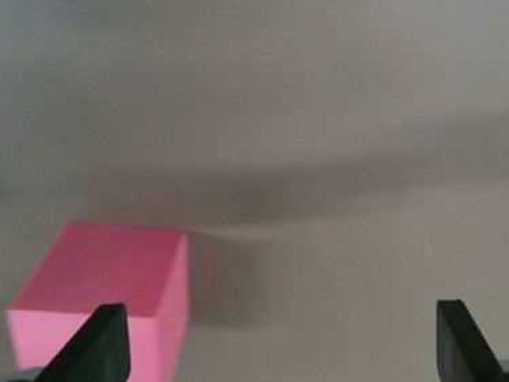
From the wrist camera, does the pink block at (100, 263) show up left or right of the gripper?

From what I can see, left.

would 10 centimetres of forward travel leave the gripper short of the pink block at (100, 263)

no

